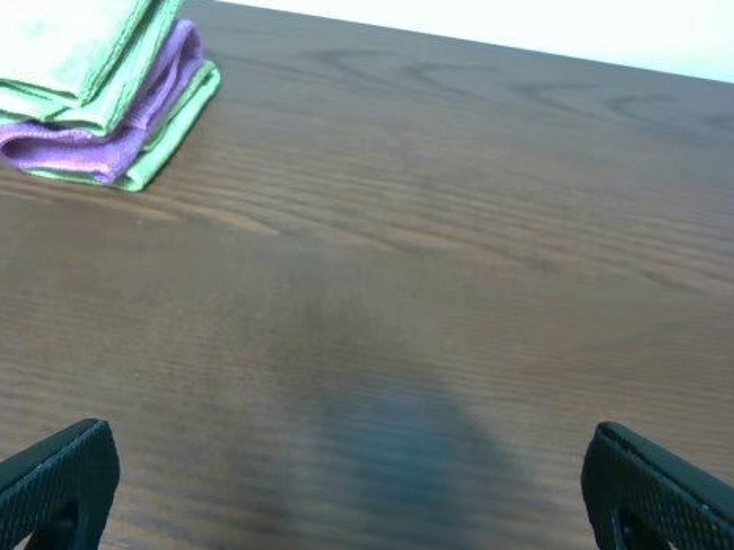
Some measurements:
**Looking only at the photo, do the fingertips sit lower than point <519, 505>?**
No.

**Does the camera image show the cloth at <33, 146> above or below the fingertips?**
In the camera image, the cloth at <33, 146> is above the fingertips.

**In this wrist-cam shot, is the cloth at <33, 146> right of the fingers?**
no

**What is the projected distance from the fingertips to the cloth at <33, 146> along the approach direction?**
It's 22.5 cm.

